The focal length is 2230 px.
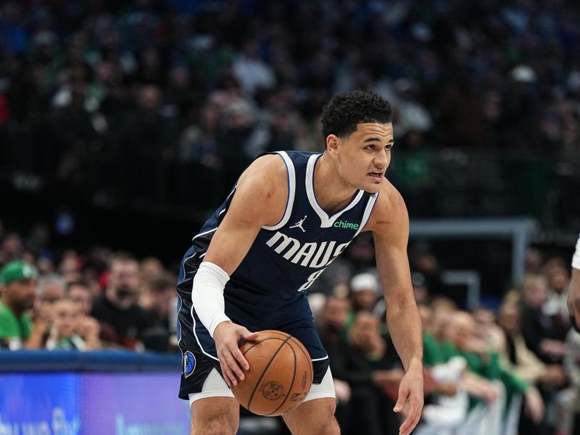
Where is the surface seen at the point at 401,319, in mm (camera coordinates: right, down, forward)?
(553, 506, 11055)

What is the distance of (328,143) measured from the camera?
424 inches

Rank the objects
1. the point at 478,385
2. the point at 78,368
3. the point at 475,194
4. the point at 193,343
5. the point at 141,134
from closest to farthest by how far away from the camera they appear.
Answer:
the point at 193,343
the point at 78,368
the point at 478,385
the point at 141,134
the point at 475,194

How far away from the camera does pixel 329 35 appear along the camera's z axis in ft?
127

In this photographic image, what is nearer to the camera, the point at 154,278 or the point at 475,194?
the point at 154,278

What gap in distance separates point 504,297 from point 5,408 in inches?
755

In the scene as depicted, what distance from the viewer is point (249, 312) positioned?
11.1 m

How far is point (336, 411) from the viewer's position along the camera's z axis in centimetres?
2053

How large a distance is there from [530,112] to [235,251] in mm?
28175

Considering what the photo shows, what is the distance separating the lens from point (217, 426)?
35.0 feet

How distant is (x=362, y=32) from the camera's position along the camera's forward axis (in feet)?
131

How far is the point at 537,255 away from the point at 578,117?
6.15 metres

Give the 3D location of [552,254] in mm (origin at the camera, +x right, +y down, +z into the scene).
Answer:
(4365, 608, 36969)

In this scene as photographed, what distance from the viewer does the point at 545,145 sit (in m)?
37.1

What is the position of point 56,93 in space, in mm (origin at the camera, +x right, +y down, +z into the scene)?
(-3016, -1599, 28797)

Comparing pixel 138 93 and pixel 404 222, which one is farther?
pixel 138 93

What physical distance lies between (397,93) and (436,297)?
9911 mm

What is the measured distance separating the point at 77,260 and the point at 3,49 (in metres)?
5.00

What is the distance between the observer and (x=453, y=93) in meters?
35.2

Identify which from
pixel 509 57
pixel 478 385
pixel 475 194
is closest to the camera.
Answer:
pixel 478 385

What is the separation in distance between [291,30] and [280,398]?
28.7m

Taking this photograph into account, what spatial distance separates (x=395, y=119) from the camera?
34.5 meters
